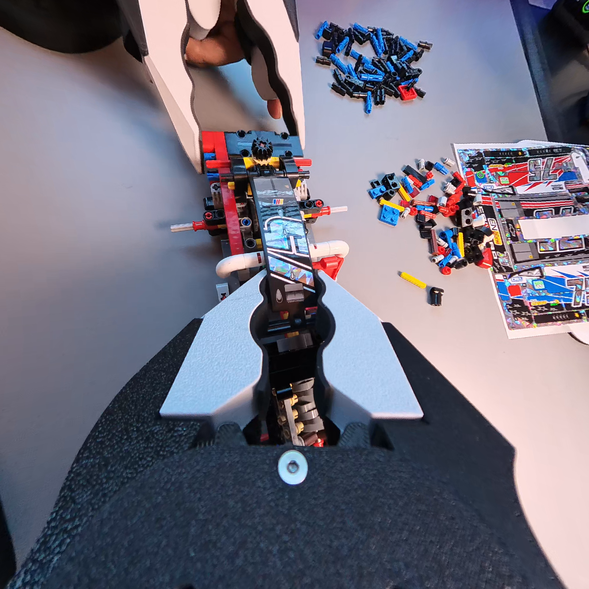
deeper object, pixel (436, 180) vs the black decorated roof panel at pixel (286, 236): pixel (436, 180)
dist pixel (150, 132) to the black decorated roof panel at pixel (286, 236): 176 millimeters
depth at pixel (150, 155): 203 millimeters
depth of pixel (150, 132): 208 millimeters
more distant: pixel (573, 326) or pixel (261, 474): pixel (573, 326)
